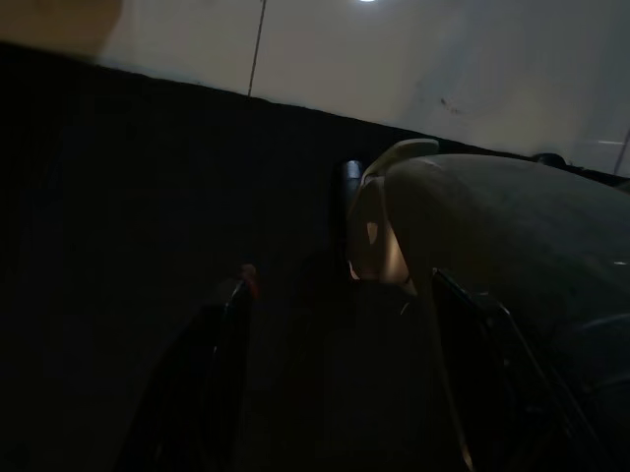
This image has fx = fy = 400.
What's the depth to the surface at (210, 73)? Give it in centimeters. 59.6 centimeters
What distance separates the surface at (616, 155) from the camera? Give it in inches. 28.7 inches
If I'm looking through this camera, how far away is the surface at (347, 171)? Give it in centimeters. 61.2 centimeters
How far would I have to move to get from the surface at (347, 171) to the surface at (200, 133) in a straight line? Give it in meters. 0.231 meters
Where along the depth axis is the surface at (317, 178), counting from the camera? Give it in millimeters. 628 millimeters
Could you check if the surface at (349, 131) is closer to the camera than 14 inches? No
